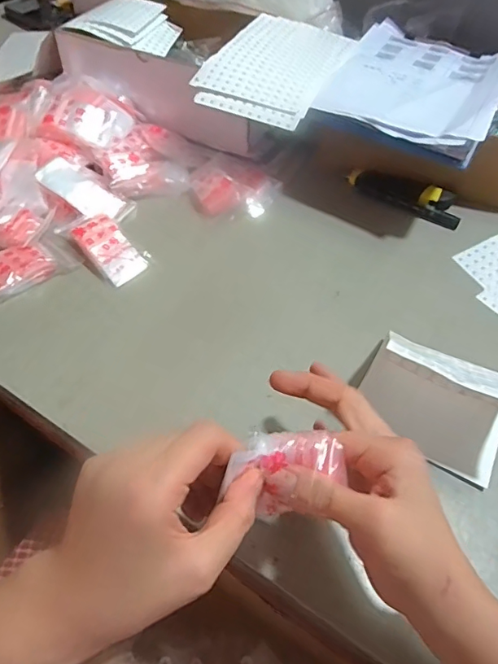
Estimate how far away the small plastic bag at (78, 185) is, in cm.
55.7
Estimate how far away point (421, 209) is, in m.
0.61
